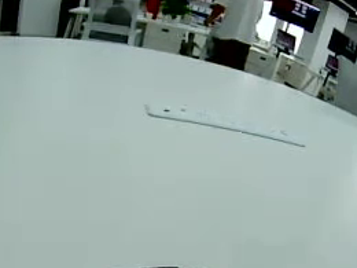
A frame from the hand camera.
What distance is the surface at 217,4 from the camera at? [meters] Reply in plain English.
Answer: From where the picture was taken, the surface at 217,4 is about 2.736 meters away.
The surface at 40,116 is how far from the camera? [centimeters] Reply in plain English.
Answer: In this image, the depth of the surface at 40,116 is roughly 34.0 centimeters.
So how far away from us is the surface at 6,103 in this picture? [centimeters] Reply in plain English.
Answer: The camera sees the surface at 6,103 at a depth of 35.0 centimeters.
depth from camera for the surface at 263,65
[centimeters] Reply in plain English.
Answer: The depth of the surface at 263,65 is 377.3 centimeters.
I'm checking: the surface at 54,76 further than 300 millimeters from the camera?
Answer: Yes
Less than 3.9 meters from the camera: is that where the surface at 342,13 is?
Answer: No
